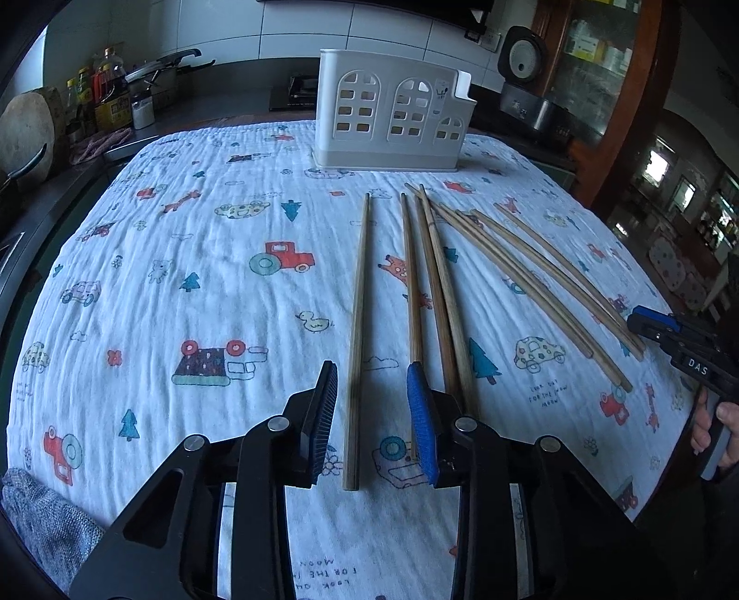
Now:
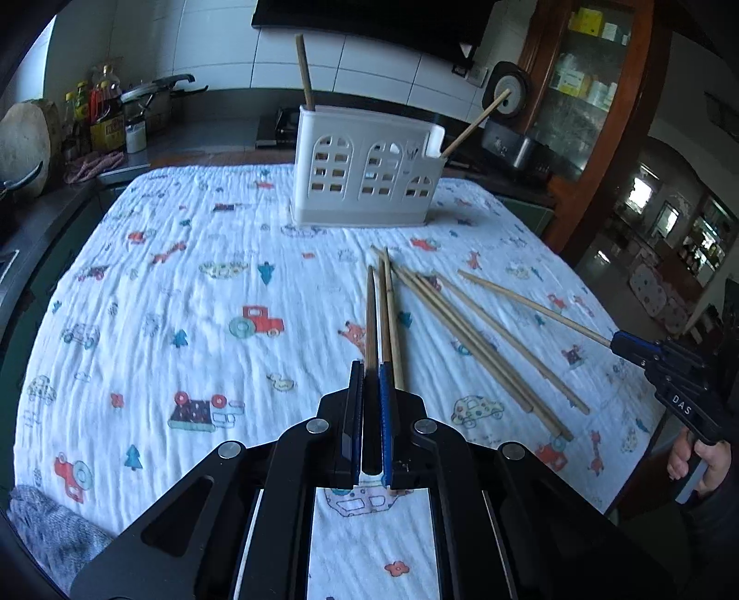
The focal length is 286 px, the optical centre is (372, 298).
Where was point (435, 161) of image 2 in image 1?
[464, 103]
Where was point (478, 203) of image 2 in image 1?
[505, 157]
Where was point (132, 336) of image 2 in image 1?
[137, 285]
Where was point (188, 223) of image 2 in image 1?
[202, 174]
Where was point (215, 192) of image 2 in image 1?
[231, 147]
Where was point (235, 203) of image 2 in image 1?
[252, 154]
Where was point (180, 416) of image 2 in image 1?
[187, 369]
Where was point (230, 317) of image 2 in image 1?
[251, 254]
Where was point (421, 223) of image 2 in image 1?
[453, 169]
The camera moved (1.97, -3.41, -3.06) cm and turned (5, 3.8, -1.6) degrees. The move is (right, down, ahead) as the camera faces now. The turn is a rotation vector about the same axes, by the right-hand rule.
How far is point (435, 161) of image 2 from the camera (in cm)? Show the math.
Match in image 1: (464, 103)
Lens distortion: too large to triangulate
Depth ≈ 33.6 cm
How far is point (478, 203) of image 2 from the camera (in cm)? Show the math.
Match in image 1: (505, 157)
Lens distortion: too large to triangulate
Depth ≈ 55.5 cm
